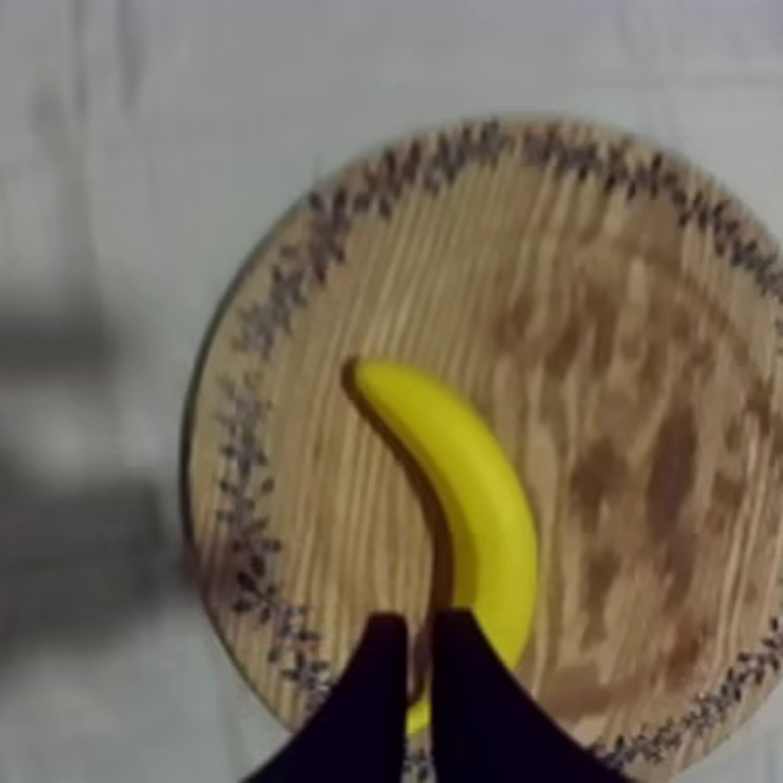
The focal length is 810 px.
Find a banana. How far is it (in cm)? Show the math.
Pixel: (442, 434)
Edges: (407, 366), (528, 636)
Span in the image = √((528 - 407)² + (636 - 366)²) = 296 px
Actual span ≈ 13.5 cm
Distance from the camera = focal length × actual span / span in the image = 810 × 13.5 / 296 = 36.9 cm
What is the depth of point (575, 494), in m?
0.374
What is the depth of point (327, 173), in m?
0.361
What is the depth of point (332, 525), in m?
0.347
